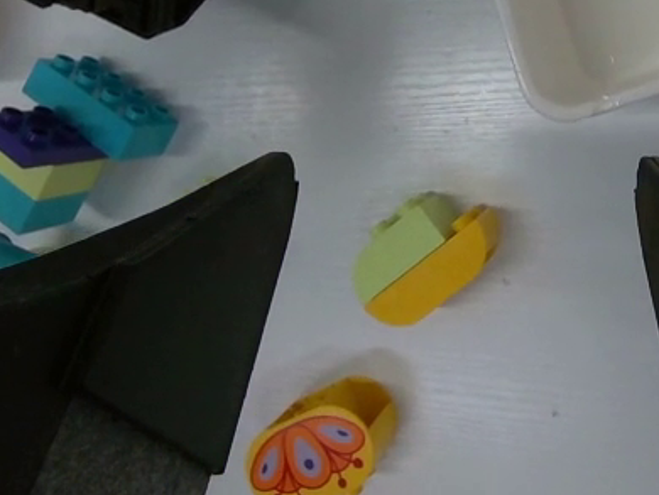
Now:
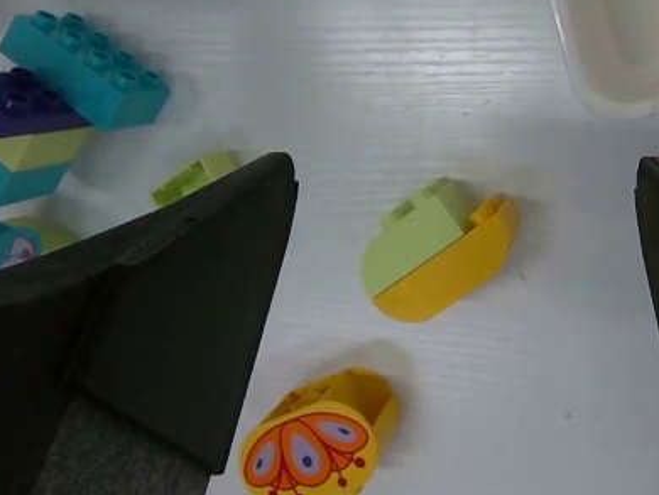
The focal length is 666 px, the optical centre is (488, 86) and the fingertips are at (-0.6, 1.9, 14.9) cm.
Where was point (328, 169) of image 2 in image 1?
[323, 188]
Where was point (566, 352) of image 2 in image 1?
[551, 352]
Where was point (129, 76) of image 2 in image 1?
[139, 111]
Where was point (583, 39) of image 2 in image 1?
[531, 52]
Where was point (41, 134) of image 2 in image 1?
[61, 165]
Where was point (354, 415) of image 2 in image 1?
[351, 417]
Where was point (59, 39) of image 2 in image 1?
[77, 80]
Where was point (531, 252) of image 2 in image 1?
[513, 258]
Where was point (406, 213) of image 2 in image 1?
[392, 223]
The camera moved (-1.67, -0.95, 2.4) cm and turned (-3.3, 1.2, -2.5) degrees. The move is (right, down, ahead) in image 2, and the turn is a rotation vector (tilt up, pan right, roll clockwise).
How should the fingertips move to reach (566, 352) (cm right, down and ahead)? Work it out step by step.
In image 1: (551, 352)
Lens distortion: small
Without the rotation = (551, 352) rotated by (3.3, -1.2, 2.5) degrees = (525, 310)
Disparity in y = 310 - 352 = -42 px
Pixels from centre = 310 - 86 = 224 px
Depth = (focal length * move down - pixels from centre * move ahead) / disparity = (666 * (-0.95) - 224 * 2.4) / (-42) = (-632.7 - 537.6) / (-42) = -1170.3 / (-42) = 27.9 cm
Right of the camera = (x - centre x) * depth / focal length = (566 - 488) * 27.9 / 666 = 3.3 cm
Down from the camera = (y - centre y) * depth / focal length = (352 - 86) * 27.9 / 666 = 11.1 cm
From the fingertips = (right, down, depth) - fingertips = (3.3, 11.1, 27.9) - (-0.6, 1.9, 14.9) = (3.9, 9.2, 13.0) cm
Between the fingers? no
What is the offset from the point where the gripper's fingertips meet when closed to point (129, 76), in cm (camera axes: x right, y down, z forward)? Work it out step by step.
In image 1: (139, 111)
Lens distortion: small
Without the rotation = (139, 111) rotated by (3.3, -1.2, 2.5) degrees = (121, 57)
Disparity in y = 57 - 76 = -19 px
Pixels from centre = 57 - 86 = -29 px
Depth = (focal length * move down - pixels from centre * move ahead) / disparity = (666 * (-0.95) - (-29) * 2.4) / (-19) = (-632.7 - (-69.6)) / (-19) = -563.1 / (-19) = 29.6 cm
Right of the camera ≈ -16.1 cm
Down from the camera ≈ -0.4 cm
From the fingertips = (right, down, depth) - fingertips = (-16.1, -0.4, 29.6) - (-0.6, 1.9, 14.9) = (-15.5, -2.3, 14.7) cm
Between the fingers? no
